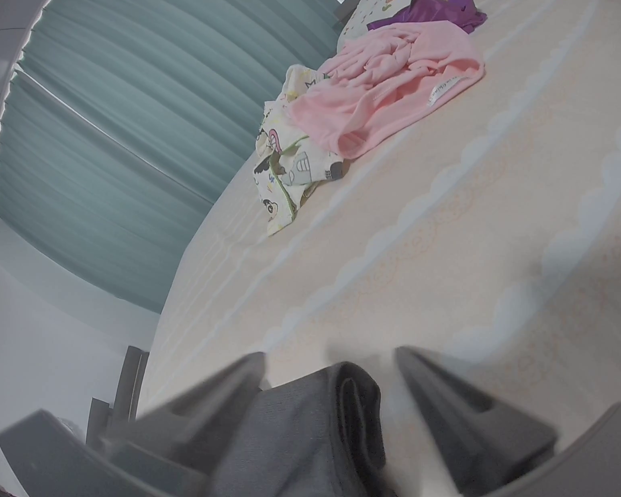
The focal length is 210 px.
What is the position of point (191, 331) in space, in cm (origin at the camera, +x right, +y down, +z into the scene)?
(-22.2, 15.3, 34.4)

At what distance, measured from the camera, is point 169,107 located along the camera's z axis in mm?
1089

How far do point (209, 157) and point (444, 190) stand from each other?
5.351 feet

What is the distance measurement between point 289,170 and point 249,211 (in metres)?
0.201

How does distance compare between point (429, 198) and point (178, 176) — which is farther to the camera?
point (178, 176)

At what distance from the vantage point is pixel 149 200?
142.1cm

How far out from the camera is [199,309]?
0.360 meters

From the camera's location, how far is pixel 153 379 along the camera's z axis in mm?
480

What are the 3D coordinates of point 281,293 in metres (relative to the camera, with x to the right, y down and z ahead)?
(-0.025, 0.040, 0.180)

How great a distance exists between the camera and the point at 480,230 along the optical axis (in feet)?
0.264

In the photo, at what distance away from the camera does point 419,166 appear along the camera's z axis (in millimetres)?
128

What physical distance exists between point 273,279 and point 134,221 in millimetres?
1969

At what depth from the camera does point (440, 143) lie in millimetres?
122

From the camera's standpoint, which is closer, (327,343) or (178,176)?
(327,343)

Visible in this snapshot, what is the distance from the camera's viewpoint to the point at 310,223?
20.2 cm

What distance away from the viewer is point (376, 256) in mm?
123

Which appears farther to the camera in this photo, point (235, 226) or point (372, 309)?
point (235, 226)

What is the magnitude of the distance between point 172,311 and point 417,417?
0.756m

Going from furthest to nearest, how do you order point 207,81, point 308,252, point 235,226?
point 207,81
point 235,226
point 308,252

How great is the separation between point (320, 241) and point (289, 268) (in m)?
0.040

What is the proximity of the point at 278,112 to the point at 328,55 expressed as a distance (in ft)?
4.757

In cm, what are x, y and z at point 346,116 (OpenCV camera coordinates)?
(3.5, -13.5, 18.9)

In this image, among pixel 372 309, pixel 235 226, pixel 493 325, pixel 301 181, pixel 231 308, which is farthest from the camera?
pixel 235 226
